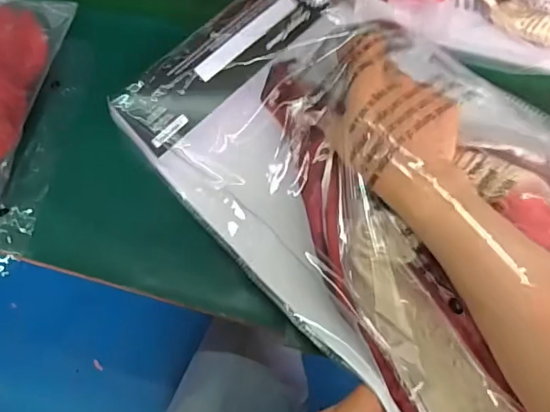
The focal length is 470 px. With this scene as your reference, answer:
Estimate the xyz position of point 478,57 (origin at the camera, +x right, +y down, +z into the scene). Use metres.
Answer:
(0.244, -0.186, 0.607)

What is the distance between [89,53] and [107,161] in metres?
0.150

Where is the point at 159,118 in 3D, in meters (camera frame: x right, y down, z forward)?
(-0.120, -0.090, 0.460)

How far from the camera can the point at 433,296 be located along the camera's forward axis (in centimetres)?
36.7

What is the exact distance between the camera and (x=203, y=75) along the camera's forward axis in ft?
1.545

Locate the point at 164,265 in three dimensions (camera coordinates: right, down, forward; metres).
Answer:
(-0.110, 0.058, 0.451)

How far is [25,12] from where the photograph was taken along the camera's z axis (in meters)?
0.475

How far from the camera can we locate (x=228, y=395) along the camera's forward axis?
54.7cm

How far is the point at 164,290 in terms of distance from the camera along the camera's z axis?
446 mm

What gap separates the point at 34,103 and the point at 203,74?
20.1cm

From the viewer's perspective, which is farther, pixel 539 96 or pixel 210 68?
pixel 539 96

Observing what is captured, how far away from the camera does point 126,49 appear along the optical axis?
52.5 cm

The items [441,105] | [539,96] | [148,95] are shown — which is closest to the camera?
[441,105]

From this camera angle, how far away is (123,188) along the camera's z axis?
469 mm

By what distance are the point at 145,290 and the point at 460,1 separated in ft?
1.815

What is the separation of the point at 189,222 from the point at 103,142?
136 mm

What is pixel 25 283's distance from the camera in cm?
108.1

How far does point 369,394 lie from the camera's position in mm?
379

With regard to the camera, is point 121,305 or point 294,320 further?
point 121,305

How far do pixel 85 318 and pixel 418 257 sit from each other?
0.934 m

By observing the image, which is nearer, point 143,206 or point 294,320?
point 294,320

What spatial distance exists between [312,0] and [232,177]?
0.226 m

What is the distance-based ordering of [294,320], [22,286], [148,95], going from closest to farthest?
[294,320], [148,95], [22,286]
